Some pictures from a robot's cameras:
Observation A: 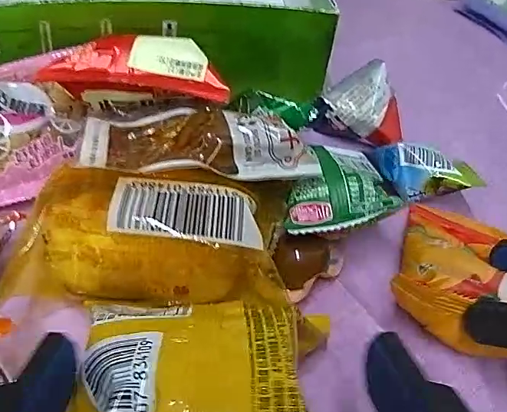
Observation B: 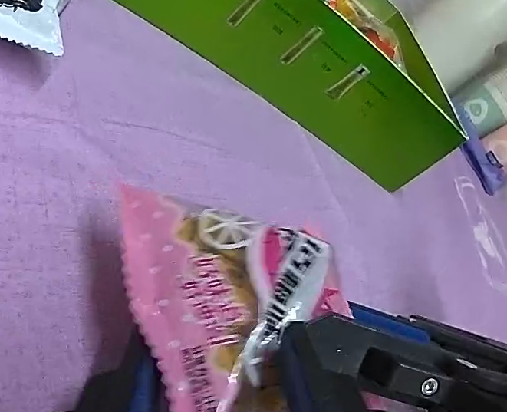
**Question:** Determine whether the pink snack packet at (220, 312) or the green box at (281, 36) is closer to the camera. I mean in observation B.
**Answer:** pink snack packet

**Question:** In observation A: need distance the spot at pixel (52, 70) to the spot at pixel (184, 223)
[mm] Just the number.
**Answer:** 101

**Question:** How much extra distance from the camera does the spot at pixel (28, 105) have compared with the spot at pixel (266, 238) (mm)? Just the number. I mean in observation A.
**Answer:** 38

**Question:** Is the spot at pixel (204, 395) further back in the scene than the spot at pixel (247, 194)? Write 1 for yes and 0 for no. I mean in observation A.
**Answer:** 0

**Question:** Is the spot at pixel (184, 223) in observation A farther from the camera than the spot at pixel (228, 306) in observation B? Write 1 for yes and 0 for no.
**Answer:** 1

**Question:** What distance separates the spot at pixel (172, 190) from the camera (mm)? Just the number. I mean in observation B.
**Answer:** 180

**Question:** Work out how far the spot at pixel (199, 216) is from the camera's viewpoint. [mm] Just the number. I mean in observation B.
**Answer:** 125

